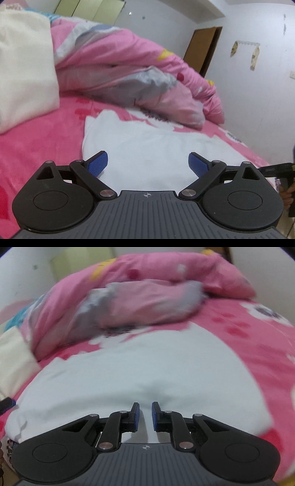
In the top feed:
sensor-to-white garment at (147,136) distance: 30.6 cm.
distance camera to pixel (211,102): 87.5 cm.
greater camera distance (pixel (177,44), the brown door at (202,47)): Pixel (177,44).
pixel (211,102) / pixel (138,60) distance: 64.0 cm.
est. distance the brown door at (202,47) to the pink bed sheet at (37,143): 271.6 cm.
